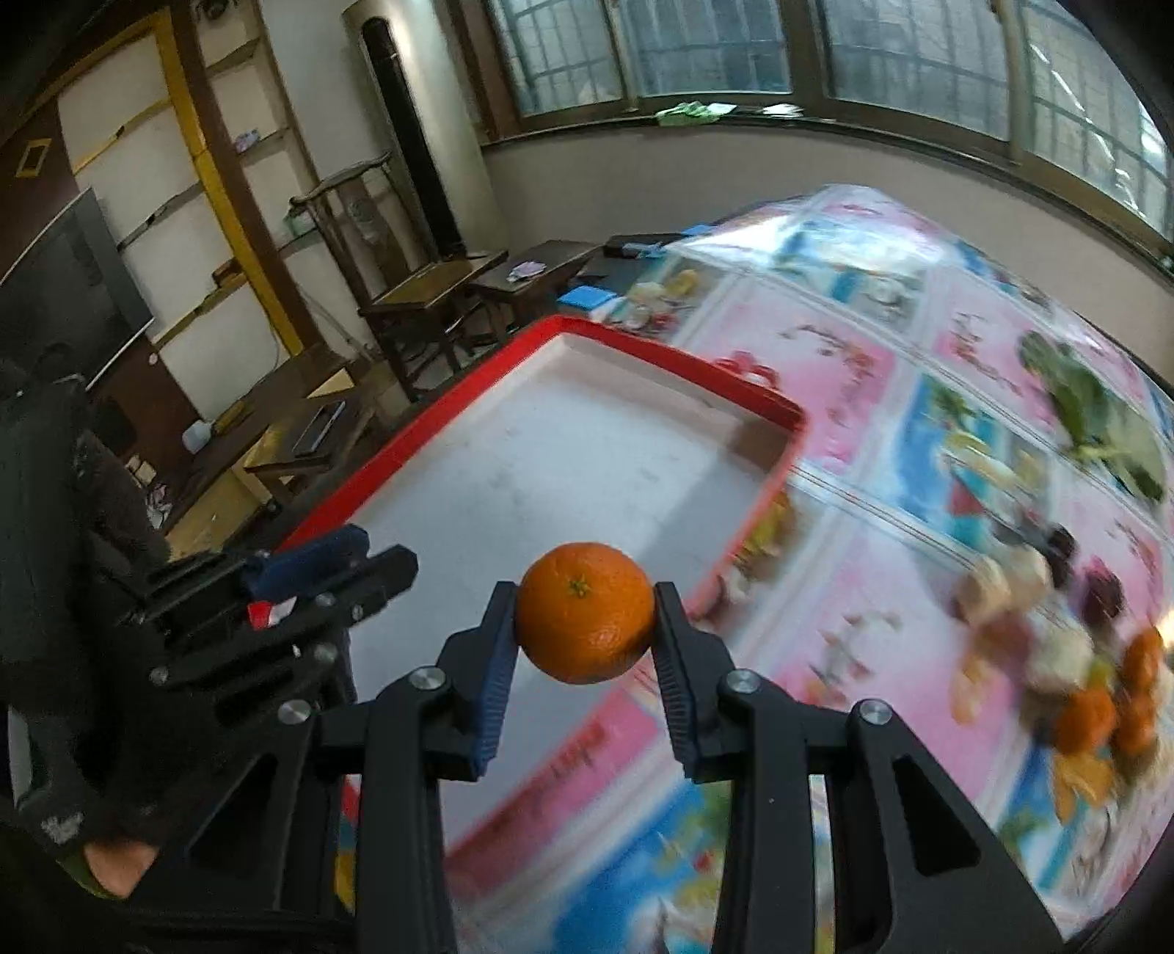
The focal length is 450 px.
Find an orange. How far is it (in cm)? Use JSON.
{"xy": [585, 614], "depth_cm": 10.1}
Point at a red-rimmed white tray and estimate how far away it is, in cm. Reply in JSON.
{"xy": [585, 432], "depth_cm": 28.0}
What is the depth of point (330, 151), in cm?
129.4
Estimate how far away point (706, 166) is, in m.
1.093
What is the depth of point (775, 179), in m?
0.982
